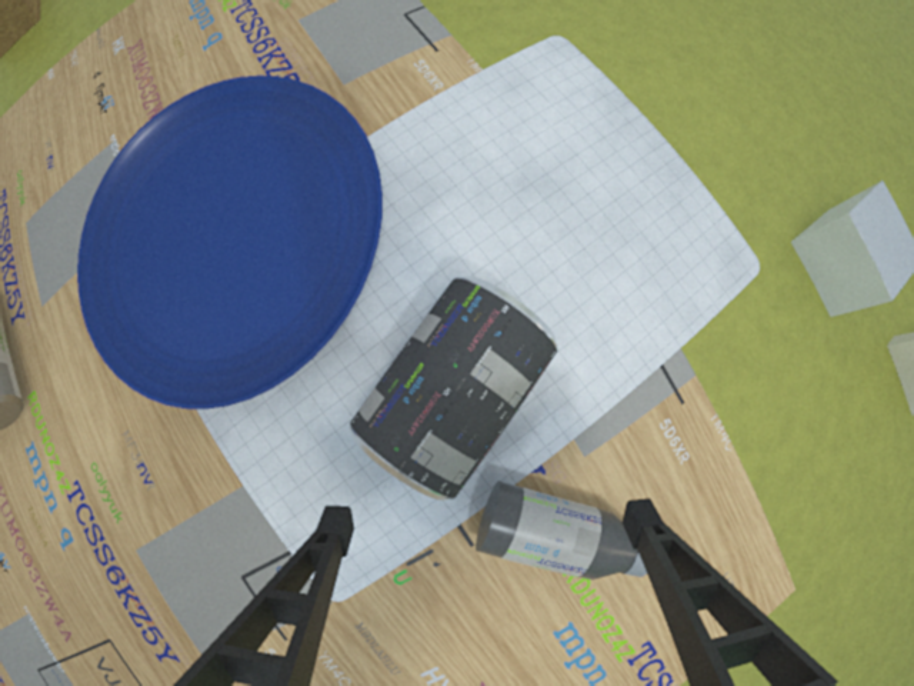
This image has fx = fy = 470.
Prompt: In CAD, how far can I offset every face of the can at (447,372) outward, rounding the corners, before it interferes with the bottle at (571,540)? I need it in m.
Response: about 0.019m

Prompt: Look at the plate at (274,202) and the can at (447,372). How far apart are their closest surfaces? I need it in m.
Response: about 0.044m

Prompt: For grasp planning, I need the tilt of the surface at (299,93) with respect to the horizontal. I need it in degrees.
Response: about 33 deg

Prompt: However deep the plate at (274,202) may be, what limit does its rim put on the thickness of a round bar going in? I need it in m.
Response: about 0.257m

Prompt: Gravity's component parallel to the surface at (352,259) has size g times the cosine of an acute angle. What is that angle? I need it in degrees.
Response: about 63 deg

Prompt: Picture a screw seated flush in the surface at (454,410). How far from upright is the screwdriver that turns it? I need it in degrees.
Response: about 11 deg

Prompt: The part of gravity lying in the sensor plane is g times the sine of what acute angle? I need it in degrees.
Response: about 7 deg

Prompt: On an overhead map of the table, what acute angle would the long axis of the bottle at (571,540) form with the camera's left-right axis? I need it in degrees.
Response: about 18 deg

